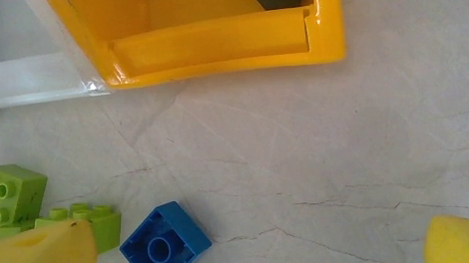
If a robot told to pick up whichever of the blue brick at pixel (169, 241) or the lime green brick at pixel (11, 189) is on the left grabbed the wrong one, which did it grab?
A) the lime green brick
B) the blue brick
B
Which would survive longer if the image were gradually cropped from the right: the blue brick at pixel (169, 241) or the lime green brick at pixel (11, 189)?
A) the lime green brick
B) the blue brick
A
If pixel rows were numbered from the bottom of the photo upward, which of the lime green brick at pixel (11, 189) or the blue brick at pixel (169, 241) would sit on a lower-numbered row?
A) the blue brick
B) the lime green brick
A
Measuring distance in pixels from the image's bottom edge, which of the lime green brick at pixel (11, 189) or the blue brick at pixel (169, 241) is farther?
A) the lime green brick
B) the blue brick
A
